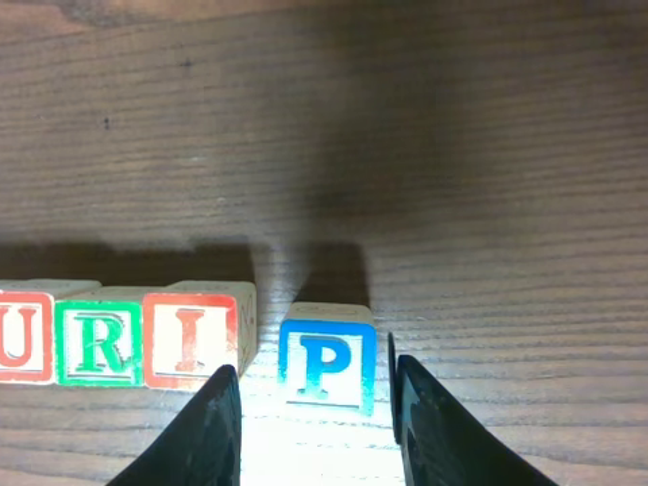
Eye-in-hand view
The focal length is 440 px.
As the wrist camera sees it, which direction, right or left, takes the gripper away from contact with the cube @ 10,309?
right

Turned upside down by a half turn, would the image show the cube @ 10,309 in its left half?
no

